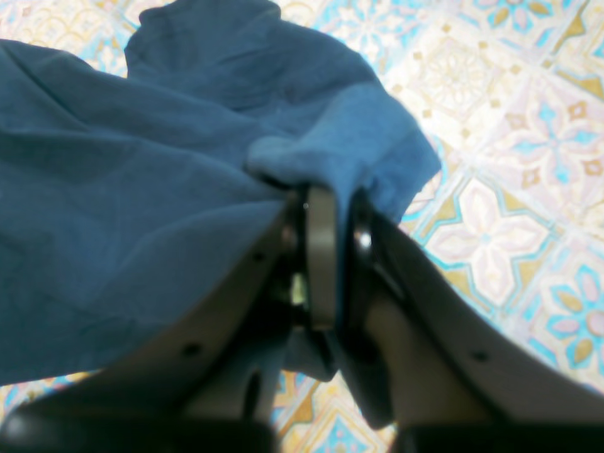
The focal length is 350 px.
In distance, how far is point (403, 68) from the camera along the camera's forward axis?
28.3 cm

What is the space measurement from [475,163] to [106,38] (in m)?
0.364

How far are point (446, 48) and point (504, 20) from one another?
0.053 metres

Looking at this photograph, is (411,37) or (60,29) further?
(60,29)

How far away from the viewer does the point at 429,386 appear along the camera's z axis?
0.063 meters

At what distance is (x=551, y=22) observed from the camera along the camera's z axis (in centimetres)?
26.4

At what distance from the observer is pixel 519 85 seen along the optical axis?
10.25 inches

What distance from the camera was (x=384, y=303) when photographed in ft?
0.265

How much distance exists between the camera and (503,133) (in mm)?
256

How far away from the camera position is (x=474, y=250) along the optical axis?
245mm

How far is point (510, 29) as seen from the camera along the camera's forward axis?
0.270 m

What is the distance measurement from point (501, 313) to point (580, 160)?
0.429 ft

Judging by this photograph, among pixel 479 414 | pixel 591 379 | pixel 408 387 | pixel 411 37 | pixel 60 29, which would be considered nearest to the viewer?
pixel 479 414

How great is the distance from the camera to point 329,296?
9.8 cm

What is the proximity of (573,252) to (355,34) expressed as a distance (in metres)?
0.248

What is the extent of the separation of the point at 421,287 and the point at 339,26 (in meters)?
0.300

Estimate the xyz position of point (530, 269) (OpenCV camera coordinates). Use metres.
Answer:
(0.165, 0.031, 0.235)

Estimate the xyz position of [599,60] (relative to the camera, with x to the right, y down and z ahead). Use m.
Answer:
(0.236, -0.132, 0.251)

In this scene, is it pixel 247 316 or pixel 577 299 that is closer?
pixel 247 316

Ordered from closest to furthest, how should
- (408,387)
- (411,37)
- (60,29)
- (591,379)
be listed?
(408,387)
(591,379)
(411,37)
(60,29)

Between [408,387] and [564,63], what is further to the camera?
[564,63]

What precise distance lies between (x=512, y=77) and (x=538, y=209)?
11.0cm

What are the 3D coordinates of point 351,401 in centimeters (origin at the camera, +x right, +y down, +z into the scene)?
(3.6, 12.6, 24.5)
